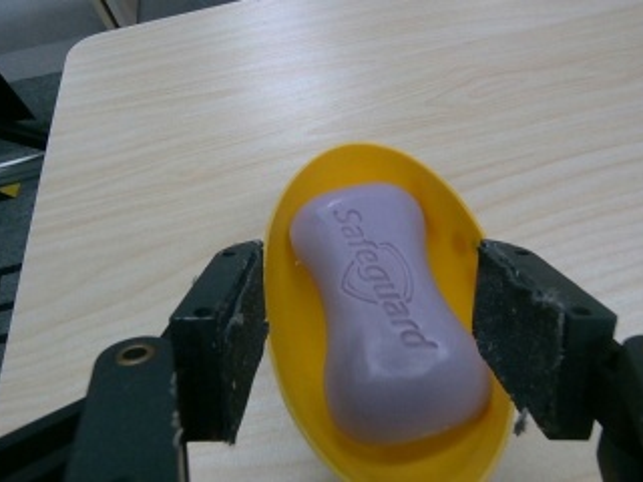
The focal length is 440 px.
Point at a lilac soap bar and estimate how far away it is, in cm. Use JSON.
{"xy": [408, 376], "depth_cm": 12.4}
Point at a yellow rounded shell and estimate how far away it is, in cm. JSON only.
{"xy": [459, 456], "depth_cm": 12.6}
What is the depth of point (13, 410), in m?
0.190
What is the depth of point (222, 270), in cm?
8.9
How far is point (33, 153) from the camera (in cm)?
113.0
